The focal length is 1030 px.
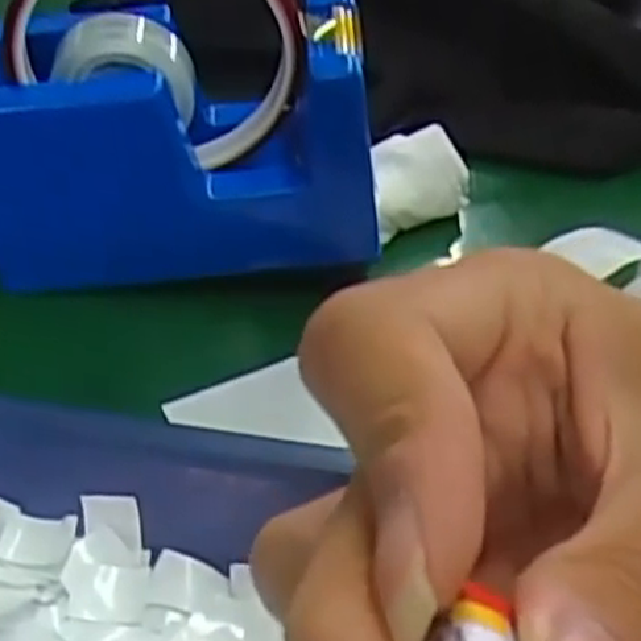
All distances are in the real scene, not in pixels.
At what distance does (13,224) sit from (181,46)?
0.258 feet

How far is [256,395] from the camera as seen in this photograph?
1.082 ft

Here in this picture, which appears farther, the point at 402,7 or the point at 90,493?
the point at 402,7

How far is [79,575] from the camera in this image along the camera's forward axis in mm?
264

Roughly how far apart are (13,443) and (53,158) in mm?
94

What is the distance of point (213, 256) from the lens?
346mm

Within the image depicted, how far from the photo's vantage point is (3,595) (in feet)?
0.841

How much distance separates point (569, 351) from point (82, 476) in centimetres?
15.6

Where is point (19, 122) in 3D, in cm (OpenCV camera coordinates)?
(-8.9, -5.9, 30.7)

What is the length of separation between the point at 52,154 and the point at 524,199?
206 mm

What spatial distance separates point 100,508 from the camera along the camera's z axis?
270mm

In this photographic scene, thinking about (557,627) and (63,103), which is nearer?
(557,627)

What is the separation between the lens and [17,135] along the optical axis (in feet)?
1.019

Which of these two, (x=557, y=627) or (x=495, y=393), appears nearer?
(x=557, y=627)

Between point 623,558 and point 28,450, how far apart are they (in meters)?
0.186

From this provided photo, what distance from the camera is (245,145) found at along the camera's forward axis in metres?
0.335

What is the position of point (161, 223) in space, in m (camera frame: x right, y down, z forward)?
(-0.052, -0.032, 0.336)

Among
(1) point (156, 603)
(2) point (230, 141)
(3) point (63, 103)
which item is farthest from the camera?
(2) point (230, 141)

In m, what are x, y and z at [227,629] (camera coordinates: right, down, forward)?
(-0.023, 0.076, 0.252)

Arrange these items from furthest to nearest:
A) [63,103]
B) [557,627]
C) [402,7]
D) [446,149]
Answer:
[402,7] > [446,149] > [63,103] > [557,627]

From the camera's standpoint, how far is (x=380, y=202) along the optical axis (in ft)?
1.228

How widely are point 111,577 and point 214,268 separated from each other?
12.1cm

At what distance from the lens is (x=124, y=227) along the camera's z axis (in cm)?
33.6
